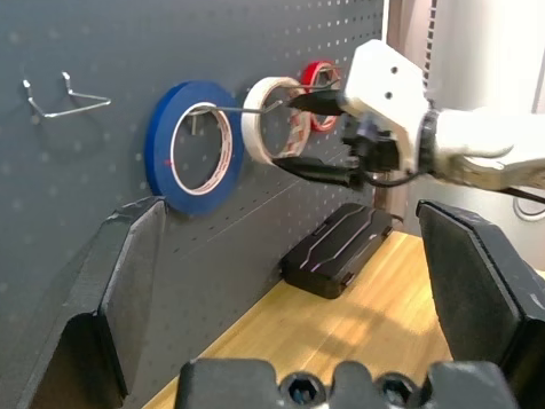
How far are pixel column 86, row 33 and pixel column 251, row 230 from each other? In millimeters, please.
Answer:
277 millimeters.
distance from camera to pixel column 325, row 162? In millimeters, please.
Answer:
628 millimeters.
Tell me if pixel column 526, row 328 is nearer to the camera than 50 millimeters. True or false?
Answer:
False.
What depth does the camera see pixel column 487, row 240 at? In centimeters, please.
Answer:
9.6 centimeters.
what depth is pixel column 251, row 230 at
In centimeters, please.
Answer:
50.7 centimeters.
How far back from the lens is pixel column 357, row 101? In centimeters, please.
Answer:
28.9 centimeters.
